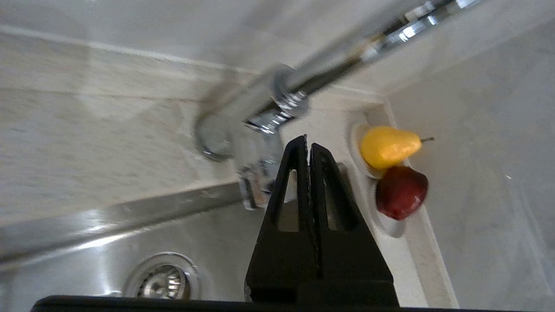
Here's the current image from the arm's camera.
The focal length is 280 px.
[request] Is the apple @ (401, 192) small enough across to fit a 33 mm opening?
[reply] No
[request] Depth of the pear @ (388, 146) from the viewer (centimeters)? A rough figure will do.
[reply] 46 cm
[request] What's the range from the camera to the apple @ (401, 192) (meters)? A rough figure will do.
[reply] 0.44 m
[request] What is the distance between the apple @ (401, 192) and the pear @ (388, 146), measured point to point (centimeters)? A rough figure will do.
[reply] 8 cm
